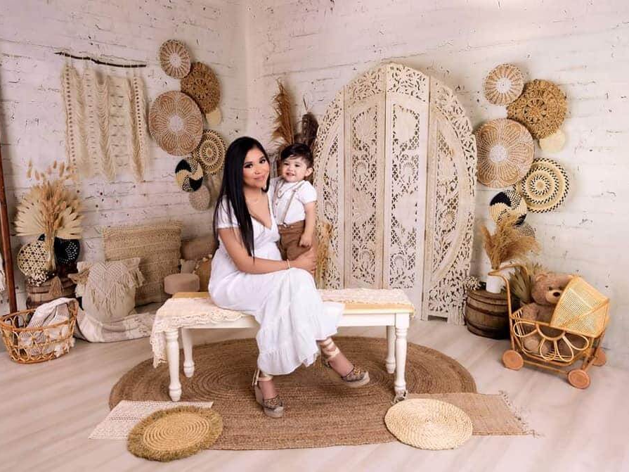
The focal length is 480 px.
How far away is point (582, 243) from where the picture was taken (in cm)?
342

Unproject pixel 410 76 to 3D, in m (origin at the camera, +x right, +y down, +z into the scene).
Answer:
(0.77, -1.29, 3.90)

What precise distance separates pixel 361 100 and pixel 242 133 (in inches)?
70.3

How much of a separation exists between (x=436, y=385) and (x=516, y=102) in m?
2.14

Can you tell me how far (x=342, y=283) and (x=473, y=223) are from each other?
4.24ft

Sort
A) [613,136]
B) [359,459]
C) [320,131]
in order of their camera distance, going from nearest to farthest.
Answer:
[359,459] → [613,136] → [320,131]

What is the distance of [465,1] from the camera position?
3790mm

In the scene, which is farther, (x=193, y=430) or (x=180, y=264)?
(x=180, y=264)

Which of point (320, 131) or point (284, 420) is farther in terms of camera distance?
point (320, 131)

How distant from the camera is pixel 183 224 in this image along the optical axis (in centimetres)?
493

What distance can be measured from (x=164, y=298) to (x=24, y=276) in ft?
4.03

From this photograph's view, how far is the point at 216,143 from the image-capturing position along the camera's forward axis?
5043 mm

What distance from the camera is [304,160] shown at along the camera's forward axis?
2.82m

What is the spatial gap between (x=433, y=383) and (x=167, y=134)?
3.31 m

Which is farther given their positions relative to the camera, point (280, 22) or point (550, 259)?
point (280, 22)

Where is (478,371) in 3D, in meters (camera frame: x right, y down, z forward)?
(1.07, 0.88, 3.13)

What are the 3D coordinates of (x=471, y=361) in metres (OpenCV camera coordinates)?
(1.07, 0.85, 3.28)

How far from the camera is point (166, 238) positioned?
4.59m

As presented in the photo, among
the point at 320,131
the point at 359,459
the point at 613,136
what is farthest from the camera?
the point at 320,131

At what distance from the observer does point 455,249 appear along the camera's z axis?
389cm

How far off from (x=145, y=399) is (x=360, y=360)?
140 centimetres

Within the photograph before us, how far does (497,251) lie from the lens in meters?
3.54

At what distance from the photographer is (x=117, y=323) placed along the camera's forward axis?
384 cm
